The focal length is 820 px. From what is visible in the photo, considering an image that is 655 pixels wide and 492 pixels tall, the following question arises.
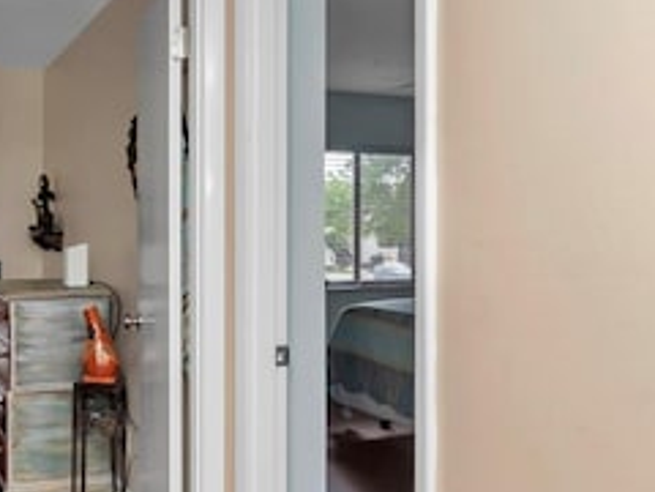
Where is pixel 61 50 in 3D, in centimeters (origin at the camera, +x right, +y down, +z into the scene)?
(-161, -117, 475)

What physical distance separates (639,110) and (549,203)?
8.3 inches

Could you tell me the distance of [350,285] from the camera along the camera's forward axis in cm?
713

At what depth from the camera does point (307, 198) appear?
2.53 m

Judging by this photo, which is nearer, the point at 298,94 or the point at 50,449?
the point at 298,94

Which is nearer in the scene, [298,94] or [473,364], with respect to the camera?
[473,364]

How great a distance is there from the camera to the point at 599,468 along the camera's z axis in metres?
1.30

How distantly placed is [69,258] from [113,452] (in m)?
0.94

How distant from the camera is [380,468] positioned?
453 centimetres

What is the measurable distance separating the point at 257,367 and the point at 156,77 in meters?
0.98

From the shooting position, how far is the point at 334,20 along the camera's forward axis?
446cm

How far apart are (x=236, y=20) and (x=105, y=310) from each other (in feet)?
6.16

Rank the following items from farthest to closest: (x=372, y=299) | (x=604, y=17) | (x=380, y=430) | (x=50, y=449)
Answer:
(x=372, y=299), (x=380, y=430), (x=50, y=449), (x=604, y=17)

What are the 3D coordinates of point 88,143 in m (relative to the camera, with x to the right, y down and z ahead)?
(-1.28, -0.55, 4.25)

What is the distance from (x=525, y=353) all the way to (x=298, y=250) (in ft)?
3.85

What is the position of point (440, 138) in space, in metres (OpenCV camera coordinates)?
(0.21, -0.21, 1.60)

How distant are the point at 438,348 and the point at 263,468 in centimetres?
95

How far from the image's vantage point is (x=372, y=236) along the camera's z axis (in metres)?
7.41

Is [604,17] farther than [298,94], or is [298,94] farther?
[298,94]

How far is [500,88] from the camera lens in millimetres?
1462

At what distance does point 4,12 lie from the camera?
388cm

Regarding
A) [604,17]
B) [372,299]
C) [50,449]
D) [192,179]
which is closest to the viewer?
[604,17]

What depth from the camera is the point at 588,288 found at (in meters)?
1.31
